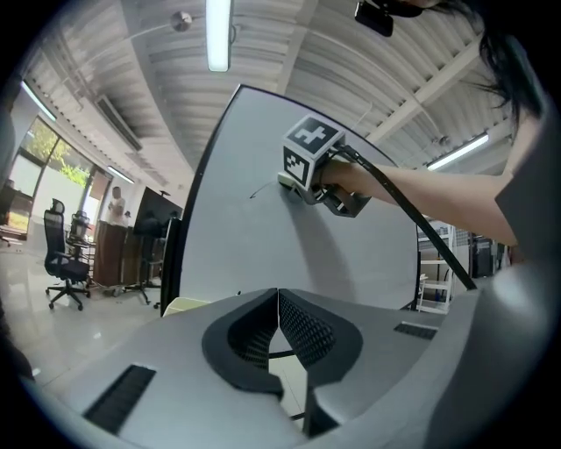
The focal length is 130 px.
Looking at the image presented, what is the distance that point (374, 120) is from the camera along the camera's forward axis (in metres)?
1.344

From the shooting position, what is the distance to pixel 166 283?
211mm

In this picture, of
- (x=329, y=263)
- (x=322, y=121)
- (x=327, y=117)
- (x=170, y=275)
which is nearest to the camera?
(x=322, y=121)

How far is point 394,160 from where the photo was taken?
1.963 m

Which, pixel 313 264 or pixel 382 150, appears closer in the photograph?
pixel 313 264

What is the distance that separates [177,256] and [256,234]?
18.2 cm

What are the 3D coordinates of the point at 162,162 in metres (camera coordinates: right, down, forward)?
(-2.895, -1.484, 2.447)

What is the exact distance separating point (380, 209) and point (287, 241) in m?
0.479

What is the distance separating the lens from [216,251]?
26.8cm

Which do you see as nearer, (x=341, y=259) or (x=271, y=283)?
(x=271, y=283)

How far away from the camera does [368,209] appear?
1.543 ft

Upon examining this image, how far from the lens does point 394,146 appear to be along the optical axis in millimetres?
1663

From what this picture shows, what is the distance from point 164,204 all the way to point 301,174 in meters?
2.535

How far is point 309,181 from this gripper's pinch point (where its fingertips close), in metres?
0.142

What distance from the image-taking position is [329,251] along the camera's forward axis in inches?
14.46

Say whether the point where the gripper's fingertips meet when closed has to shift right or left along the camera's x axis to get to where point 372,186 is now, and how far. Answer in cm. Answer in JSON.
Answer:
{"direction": "right", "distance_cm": 12.9}

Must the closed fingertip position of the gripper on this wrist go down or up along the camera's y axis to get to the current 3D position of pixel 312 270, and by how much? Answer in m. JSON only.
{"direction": "down", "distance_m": 0.075}

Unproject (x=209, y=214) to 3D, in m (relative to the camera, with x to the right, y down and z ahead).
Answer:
(-0.160, -0.019, 0.276)

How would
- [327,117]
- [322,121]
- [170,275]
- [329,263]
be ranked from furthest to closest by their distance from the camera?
[327,117] → [329,263] → [170,275] → [322,121]

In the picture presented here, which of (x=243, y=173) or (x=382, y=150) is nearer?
(x=243, y=173)

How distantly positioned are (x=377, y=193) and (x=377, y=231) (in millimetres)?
395

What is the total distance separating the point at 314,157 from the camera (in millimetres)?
151

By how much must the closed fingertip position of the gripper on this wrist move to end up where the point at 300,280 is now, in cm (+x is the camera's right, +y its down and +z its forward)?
(4.3, 9.4, 21.2)

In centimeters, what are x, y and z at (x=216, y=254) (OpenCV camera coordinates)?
(-14.0, 6.9, 26.7)

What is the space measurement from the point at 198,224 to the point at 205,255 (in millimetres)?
69

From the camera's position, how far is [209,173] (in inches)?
11.42

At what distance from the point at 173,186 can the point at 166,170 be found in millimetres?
547
